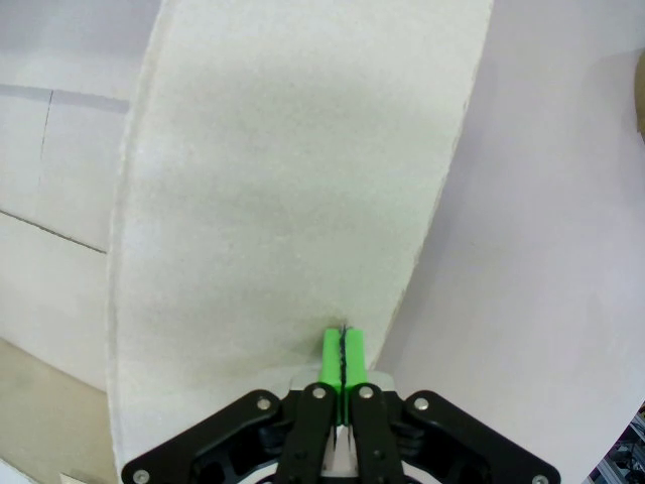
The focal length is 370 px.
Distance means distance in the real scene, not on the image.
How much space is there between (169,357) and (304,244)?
6.5 cm

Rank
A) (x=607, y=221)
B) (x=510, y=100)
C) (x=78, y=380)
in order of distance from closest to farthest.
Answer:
(x=510, y=100) → (x=607, y=221) → (x=78, y=380)

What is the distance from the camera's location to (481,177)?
195 millimetres

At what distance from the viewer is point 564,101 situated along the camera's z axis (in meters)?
0.18

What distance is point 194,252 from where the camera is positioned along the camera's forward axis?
0.11 meters

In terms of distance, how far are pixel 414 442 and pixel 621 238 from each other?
0.24 metres

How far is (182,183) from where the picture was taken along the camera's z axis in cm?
10.1

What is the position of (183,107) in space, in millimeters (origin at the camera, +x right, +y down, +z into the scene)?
(-40, -41, 93)

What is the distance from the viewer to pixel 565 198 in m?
0.20

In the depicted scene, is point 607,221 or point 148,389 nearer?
point 148,389

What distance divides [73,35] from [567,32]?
1.066 feet

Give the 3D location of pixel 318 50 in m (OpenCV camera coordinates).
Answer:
(-0.001, -0.060, 0.096)

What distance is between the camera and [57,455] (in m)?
0.27

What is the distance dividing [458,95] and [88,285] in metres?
0.24

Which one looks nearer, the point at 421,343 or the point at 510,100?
the point at 510,100

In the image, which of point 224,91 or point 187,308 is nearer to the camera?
point 224,91

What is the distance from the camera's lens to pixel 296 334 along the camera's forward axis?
12.9 centimetres

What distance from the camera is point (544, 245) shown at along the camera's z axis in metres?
0.21

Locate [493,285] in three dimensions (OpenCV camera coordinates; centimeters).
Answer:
(11.1, 2.3, 21.5)

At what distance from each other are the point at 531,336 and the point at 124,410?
0.26 meters

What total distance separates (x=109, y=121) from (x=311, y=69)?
0.15 metres

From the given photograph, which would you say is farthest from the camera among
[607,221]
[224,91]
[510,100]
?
[607,221]

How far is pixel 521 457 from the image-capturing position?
0.231 ft
